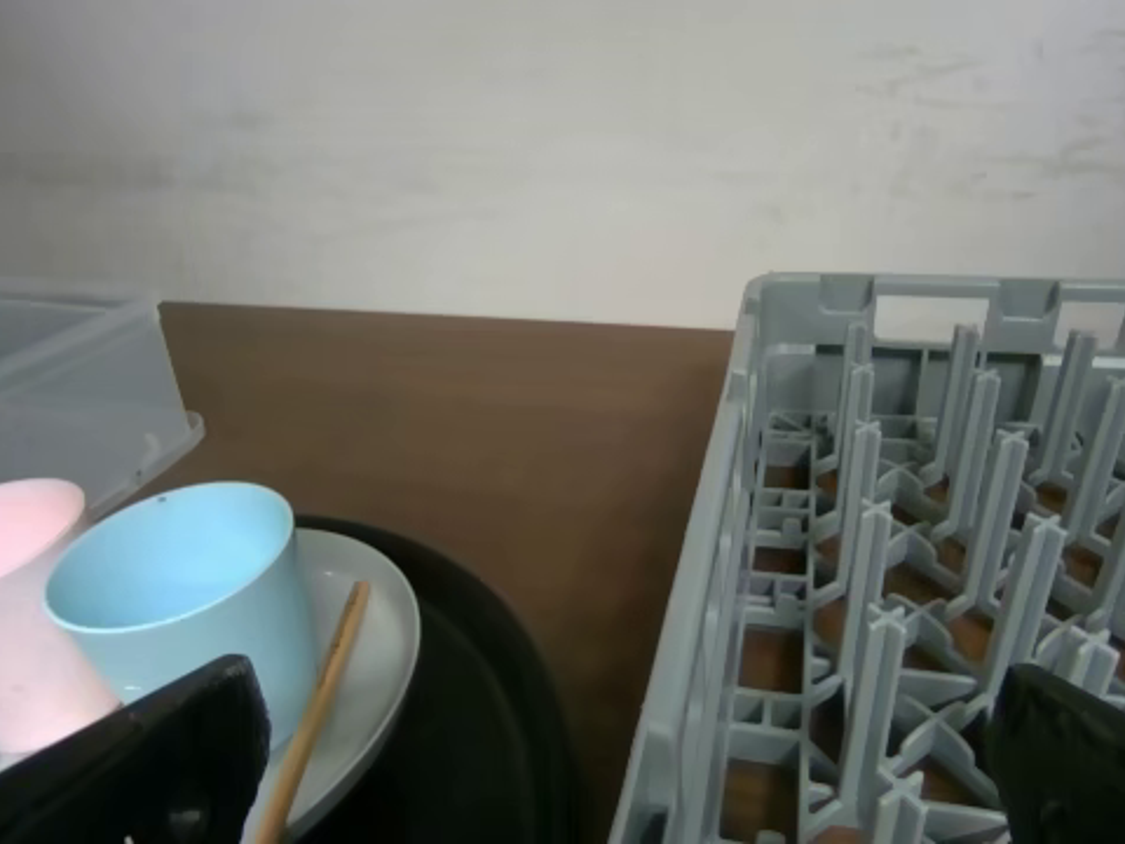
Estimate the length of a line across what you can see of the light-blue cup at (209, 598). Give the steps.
Physical size ~ 8.5 cm
Edge pixels: (64, 554), (313, 631)
Size in the image = sqrt((313 - 64)**2 + (631 - 554)**2) = 261 px
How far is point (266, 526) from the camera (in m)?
0.277
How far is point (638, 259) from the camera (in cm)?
61.8
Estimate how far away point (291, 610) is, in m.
0.258
